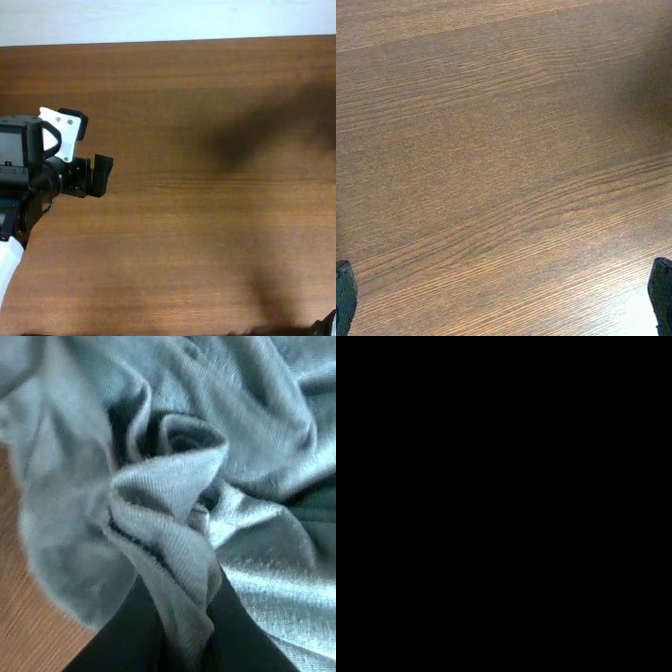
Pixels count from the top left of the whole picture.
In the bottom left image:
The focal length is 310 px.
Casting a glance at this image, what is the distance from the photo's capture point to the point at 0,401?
0.123 metres

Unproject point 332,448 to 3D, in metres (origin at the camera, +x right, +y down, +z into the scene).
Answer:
(0.057, -0.019, 0.103)

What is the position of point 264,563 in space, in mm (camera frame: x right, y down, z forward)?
(36, 22, 113)

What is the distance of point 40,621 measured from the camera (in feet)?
0.545

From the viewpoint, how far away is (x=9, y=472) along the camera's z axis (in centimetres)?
13.8

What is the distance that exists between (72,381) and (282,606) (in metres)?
0.115

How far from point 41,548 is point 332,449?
0.404 ft

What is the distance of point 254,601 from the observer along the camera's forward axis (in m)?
0.118

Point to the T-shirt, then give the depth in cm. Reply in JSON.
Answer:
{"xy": [335, 475], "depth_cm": 10.9}

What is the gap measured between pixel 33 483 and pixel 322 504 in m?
0.115

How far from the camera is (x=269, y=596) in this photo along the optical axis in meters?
0.116

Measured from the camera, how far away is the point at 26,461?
12.9cm

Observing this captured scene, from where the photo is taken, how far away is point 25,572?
156 millimetres

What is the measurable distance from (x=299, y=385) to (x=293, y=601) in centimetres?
7.9

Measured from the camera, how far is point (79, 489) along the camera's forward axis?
12.2cm
